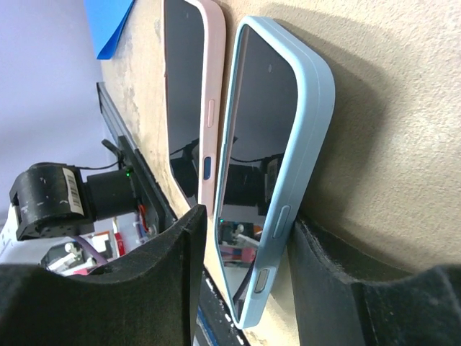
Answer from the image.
Aligning the TCP with the phone at (281, 96) requires a shift to the right.
The fingertips would draw even with the phone at (281, 96) after a forward move of 9 millimeters.
